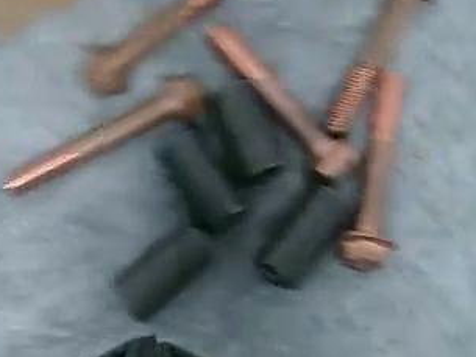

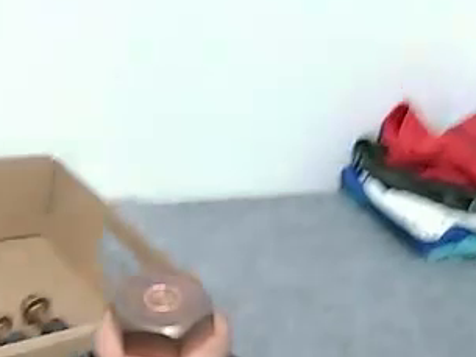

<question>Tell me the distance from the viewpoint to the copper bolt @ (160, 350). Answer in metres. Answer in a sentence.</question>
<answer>The camera sees the copper bolt @ (160, 350) at a depth of 0.11 m.</answer>
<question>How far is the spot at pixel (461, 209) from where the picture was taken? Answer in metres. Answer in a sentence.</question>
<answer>The camera's distance to the spot at pixel (461, 209) comes out to 0.67 m.</answer>
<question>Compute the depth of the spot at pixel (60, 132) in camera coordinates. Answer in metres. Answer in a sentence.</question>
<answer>The distance between the lens and the spot at pixel (60, 132) is 0.55 m.</answer>
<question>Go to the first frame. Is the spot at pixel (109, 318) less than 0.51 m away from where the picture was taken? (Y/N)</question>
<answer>Y</answer>
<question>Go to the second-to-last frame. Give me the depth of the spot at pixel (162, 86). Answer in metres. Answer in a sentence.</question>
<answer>From the lens, the spot at pixel (162, 86) is about 0.26 m away.</answer>
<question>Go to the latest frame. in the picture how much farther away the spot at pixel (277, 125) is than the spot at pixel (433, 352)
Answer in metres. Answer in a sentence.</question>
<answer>The range offset of the spot at pixel (277, 125) beyond the spot at pixel (433, 352) is 0.15 m.</answer>
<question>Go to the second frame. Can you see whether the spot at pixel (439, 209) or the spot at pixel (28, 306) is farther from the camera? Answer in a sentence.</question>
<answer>Out of the spot at pixel (439, 209) and the spot at pixel (28, 306), the one further from the camera is the spot at pixel (439, 209).</answer>
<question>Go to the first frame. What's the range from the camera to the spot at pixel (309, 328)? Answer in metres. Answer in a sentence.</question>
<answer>The camera is separated from the spot at pixel (309, 328) by 0.24 m.</answer>
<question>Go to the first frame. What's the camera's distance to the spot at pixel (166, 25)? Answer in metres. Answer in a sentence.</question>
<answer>The spot at pixel (166, 25) is at a depth of 0.26 m.</answer>
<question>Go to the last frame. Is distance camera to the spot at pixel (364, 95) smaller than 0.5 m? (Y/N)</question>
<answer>N</answer>
